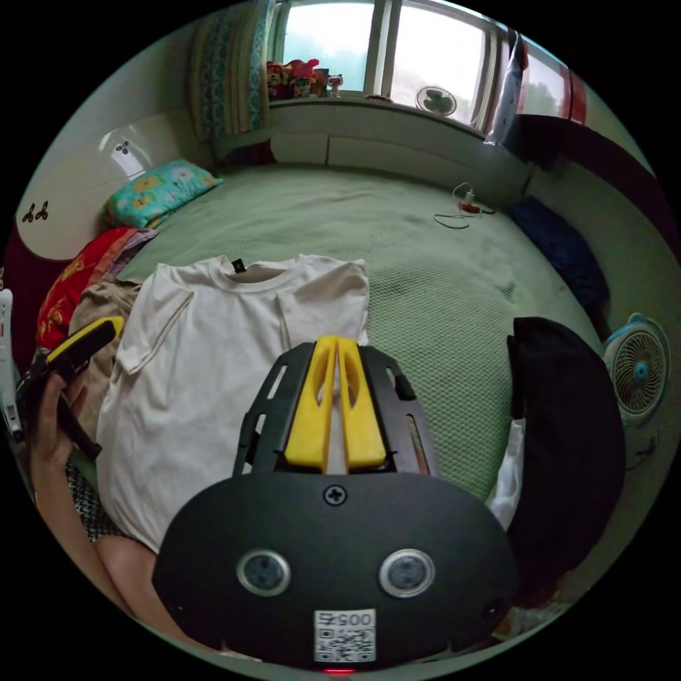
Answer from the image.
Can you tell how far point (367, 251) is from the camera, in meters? approximately 0.416 metres
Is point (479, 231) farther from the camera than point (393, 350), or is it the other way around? point (479, 231)
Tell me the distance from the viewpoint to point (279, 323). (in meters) approximately 0.302 metres
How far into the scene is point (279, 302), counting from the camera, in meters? approximately 0.309 metres
